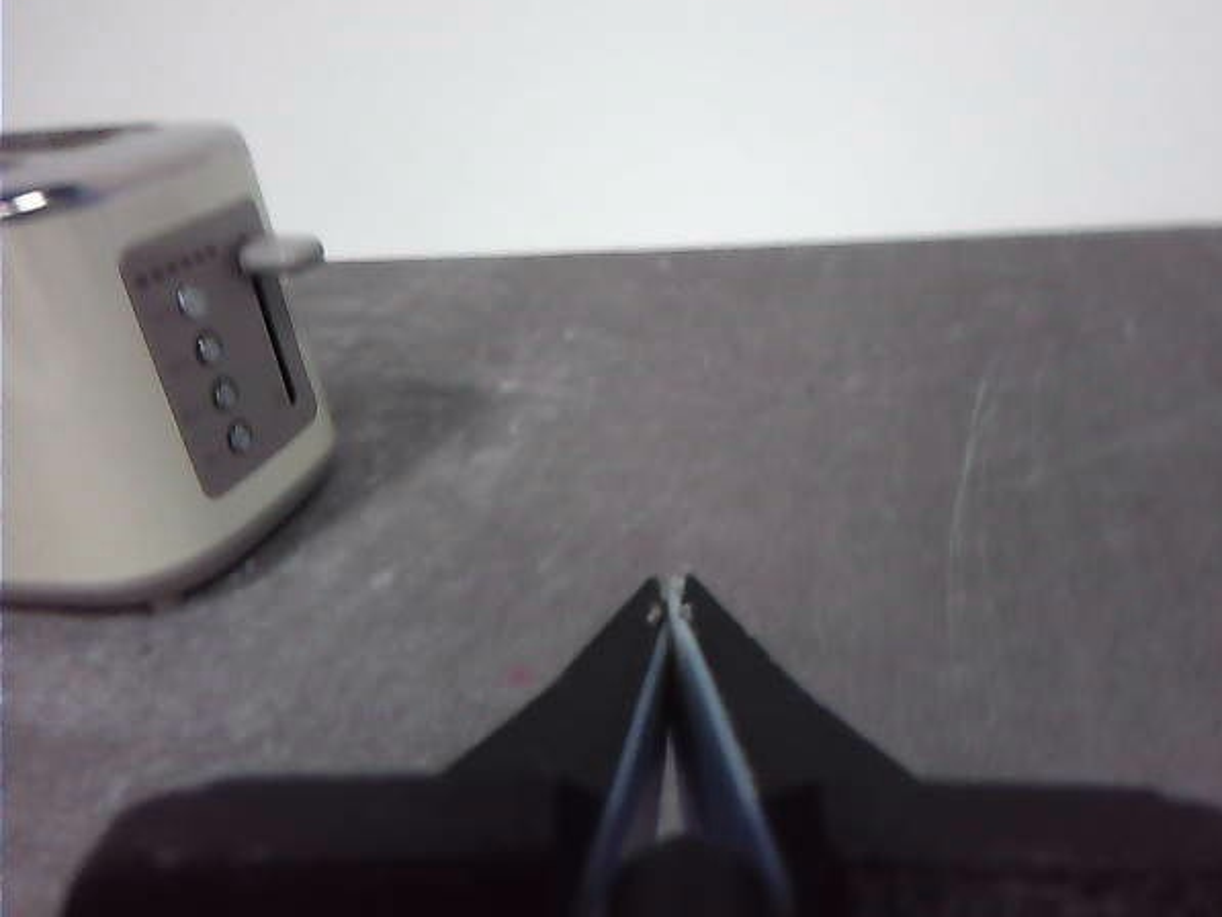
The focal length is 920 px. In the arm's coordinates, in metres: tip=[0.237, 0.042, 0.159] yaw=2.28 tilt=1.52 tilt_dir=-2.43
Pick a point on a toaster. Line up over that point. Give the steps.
Toaster: pixel (170, 424)
Going straight down, the gripper lands: below the picture
Error right in the picture ≈ -0.199 m
Error up in the picture ≈ 0.232 m
Picture right, in the arm's axes = (cos(yaw), sin(yaw)) = (cos(2.28), sin(2.28)) = (-0.651, 0.759)
Picture up, in the arm's axes = (-sin(yaw), cos(yaw)) = (-0.759, -0.651)
Move = error right · picture right + error up · picture up = -0.199 · (-0.651, 0.759) + 0.232 · (-0.759, -0.651) = (-0.047, -0.302) m
New position = tip + move = (0.237, 0.042) + (-0.047, -0.302) = (0.190, -0.260) m
Distance to move = √((-0.047)² + (-0.302)²) = 0.306 m
Lined up to begin with (within 0.02 m)? 0.306 ≥ 0.02, so no
